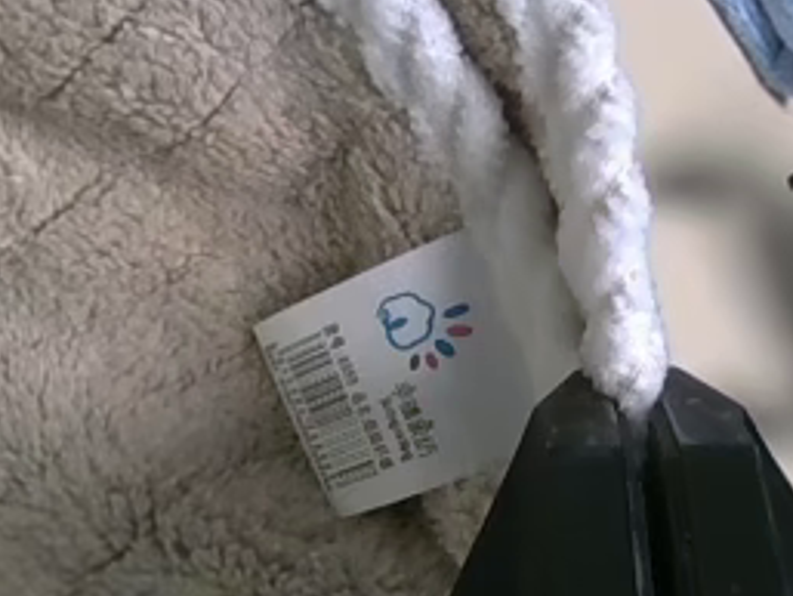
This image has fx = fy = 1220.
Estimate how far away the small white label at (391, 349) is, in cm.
12.8
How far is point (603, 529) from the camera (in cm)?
8.7
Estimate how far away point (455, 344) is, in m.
0.12
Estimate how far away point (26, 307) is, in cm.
13.4
